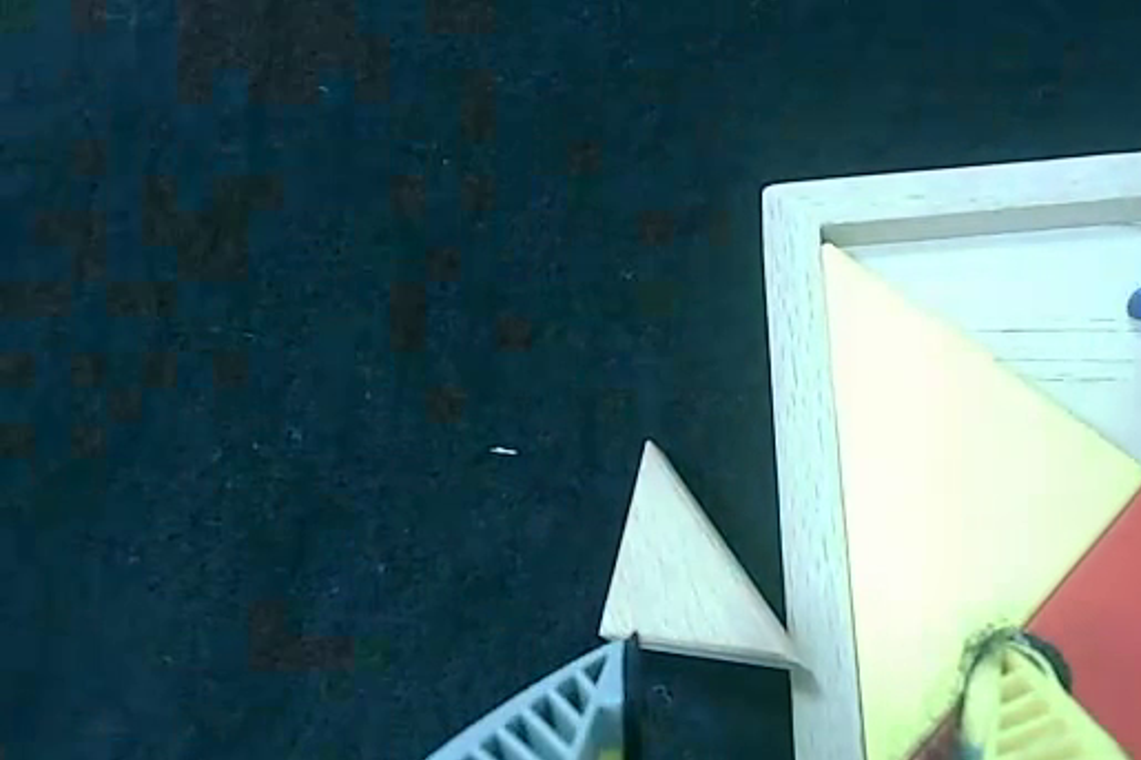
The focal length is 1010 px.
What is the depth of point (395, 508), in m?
0.18
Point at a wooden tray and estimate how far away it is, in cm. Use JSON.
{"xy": [1086, 224], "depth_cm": 18.2}
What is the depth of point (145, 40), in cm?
22.2
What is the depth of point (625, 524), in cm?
17.1
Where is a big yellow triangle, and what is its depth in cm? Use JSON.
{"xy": [982, 490], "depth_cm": 16.3}
